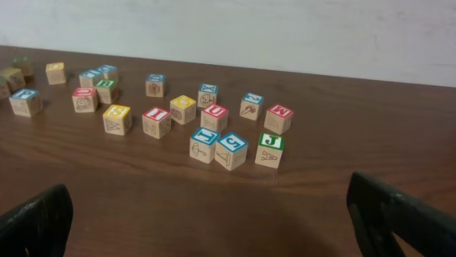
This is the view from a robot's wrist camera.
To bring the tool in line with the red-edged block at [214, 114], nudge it right.
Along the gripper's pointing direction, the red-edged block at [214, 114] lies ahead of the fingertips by 280mm.
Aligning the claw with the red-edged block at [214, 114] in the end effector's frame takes 17mm right and 105mm down.
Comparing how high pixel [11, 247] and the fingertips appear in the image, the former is lower.
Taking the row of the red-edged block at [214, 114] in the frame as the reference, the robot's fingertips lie below it.
